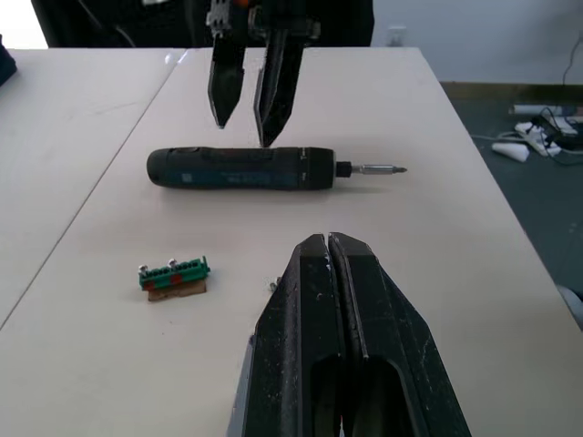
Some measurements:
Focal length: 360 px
Tell me how far into the scene pixel (76, 283) sits, measured from the camera.
A. 143 mm B. 75 mm C. 272 mm D. 516 mm
C.
Of the two, pixel (424, 327) and the screwdriver at pixel (245, 167), which is closest to the camera?
A. pixel (424, 327) B. the screwdriver at pixel (245, 167)
A.
Q: distance between pixel (424, 327) and the screwdriver at pixel (245, 167)?
A. 270 mm B. 550 mm
A.
Judging from the image, how far is pixel (76, 283) from pixel (124, 278)?
A. 26 mm B. 17 mm C. 38 mm
C.
Distance between pixel (237, 190) and pixel (176, 176) please
A. 57 mm B. 82 mm
A.
